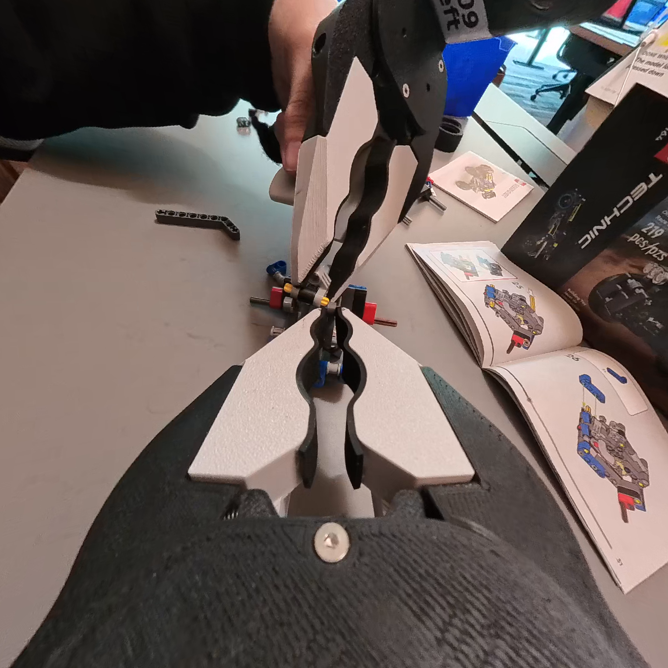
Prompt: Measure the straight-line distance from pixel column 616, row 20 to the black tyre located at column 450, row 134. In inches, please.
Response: ~182.9 in

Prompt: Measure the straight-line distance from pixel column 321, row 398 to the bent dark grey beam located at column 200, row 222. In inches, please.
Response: ~6.9 in

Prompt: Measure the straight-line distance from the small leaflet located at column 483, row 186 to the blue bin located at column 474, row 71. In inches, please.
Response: ~9.1 in

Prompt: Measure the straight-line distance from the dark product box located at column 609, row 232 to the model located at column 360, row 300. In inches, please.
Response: ~7.8 in

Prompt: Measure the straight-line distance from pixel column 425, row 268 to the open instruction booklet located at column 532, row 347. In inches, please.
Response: ~4.2 in

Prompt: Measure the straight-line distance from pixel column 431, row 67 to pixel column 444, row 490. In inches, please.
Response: ~8.3 in

